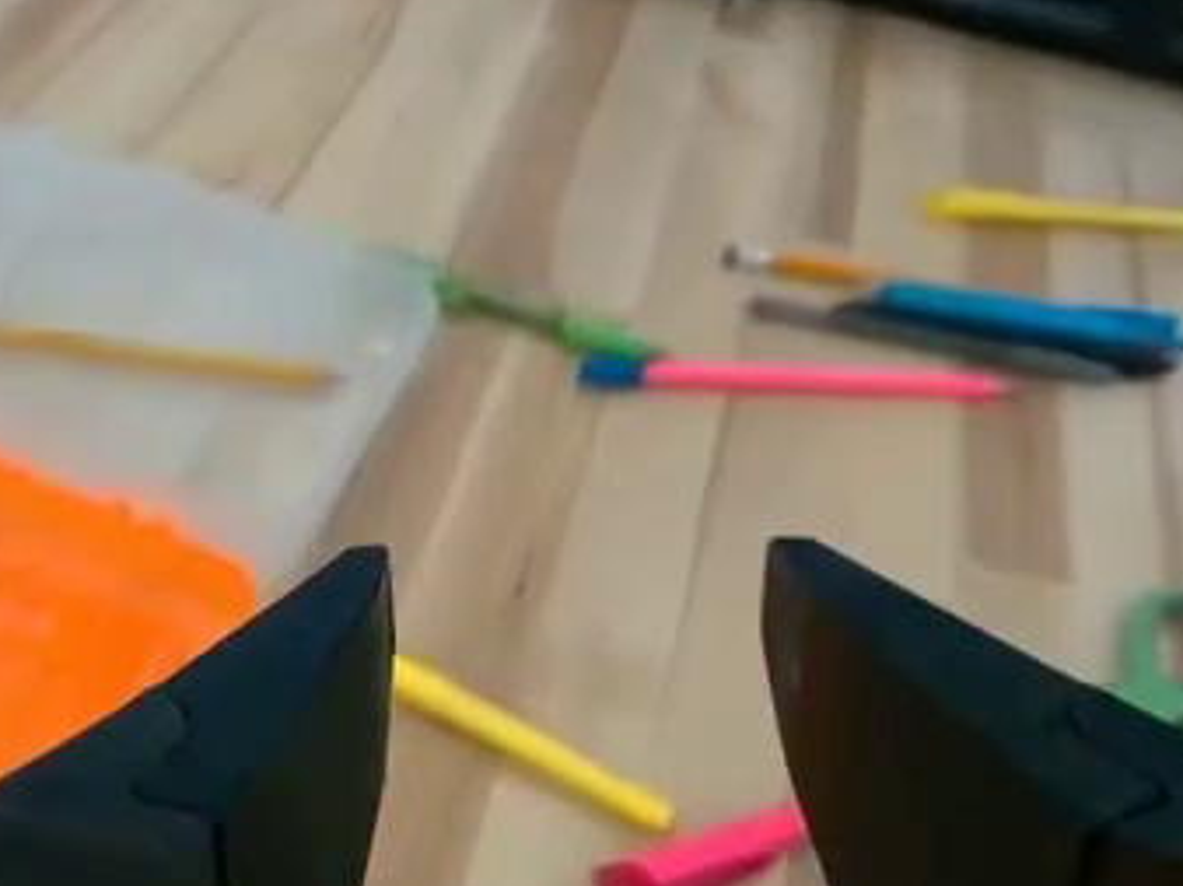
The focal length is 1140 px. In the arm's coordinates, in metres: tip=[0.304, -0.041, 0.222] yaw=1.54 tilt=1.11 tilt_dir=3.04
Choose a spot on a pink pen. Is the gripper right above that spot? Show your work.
Pink pen: pixel (607, 372)
Going straight down, the gripper lands: below the picture
Offset right in the picture ≈ 0.065 m
Offset up in the picture ≈ 0.246 m
Picture right, in the arm's axes = (cos(yaw), sin(yaw)) = (cos(1.54), sin(1.54)) = (0.031, 1.000)
Picture up, in the arm's axes = (-sin(yaw), cos(yaw)) = (-1.000, 0.031)
Move = offset right × picture right + offset up × picture up = 0.065 × (0.031, 1.000) + 0.246 × (-1.000, 0.031) = (-0.244, 0.073) m
Target = tip + move = (0.304, -0.041) + (-0.244, 0.073) = (0.060, 0.032) m
Length of the move = √((-0.244)² + 0.073²) = 0.255 m
Lined up (within 0.02 m)? 0.255 ≥ 0.02, so no
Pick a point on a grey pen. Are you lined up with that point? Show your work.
Grey pen: pixel (841, 320)
Going straight down, the gripper lands: below the picture
Offset right in the picture ≈ 0.169 m
Offset up in the picture ≈ 0.292 m
Picture right, in the arm's axes = (cos(yaw), sin(yaw)) = (cos(1.54), sin(1.54)) = (0.031, 1.000)
Picture up, in the arm's axes = (-sin(yaw), cos(yaw)) = (-1.000, 0.031)
Move = offset right × picture right + offset up × picture up = 0.169 × (0.031, 1.000) + 0.292 × (-1.000, 0.031) = (-0.287, 0.178) m
Target = tip + move = (0.304, -0.041) + (-0.287, 0.178) = (0.017, 0.137) m
Length of the move = √((-0.287)² + 0.178²) = 0.338 m
Lined up (within 0.02 m)? 0.338 ≥ 0.02, so no
